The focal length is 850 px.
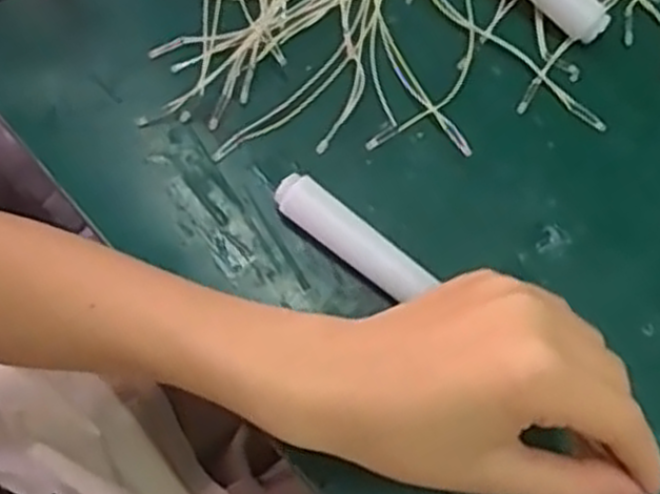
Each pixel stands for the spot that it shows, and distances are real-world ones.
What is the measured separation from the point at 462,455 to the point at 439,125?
17.3 cm

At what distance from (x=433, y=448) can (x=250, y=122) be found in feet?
0.627

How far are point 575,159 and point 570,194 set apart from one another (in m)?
0.018

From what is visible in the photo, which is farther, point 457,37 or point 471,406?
point 457,37

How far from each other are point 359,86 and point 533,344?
0.181 meters

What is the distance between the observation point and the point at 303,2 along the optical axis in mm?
423

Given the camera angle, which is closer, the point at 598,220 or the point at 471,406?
the point at 471,406

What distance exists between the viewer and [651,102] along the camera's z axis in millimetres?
416

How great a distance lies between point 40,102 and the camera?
1.385 feet

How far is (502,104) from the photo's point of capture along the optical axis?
41.2cm

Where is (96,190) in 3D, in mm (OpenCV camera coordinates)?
(-111, -27, 397)

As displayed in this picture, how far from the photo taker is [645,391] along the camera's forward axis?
14.67 inches

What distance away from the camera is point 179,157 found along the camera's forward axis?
1.315ft

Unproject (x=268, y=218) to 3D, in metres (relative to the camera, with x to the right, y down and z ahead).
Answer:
(-0.029, -0.013, 0.393)

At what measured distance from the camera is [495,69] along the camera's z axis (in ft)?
1.376

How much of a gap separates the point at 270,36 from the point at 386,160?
0.279 ft

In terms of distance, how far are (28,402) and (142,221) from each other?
0.217 metres

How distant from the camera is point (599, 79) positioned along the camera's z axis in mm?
418

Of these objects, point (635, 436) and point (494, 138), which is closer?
point (635, 436)

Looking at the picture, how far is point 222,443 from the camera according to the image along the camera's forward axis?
2.149ft

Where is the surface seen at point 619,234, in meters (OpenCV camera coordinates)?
(0.132, -0.005, 0.398)
